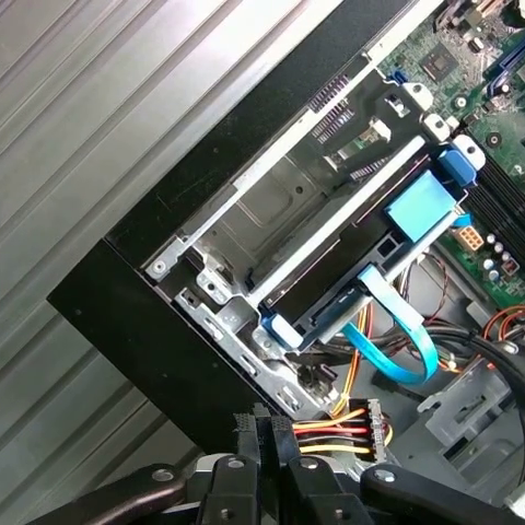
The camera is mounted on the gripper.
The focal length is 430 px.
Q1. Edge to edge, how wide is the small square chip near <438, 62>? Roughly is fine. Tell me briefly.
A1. Just about 23mm.

